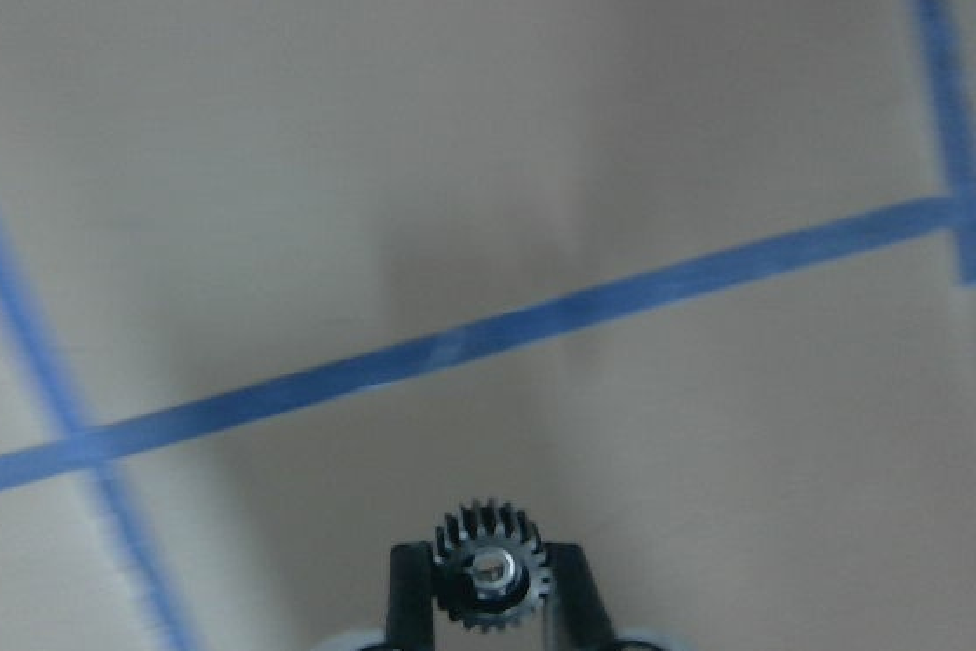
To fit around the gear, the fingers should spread 2.0 cm.
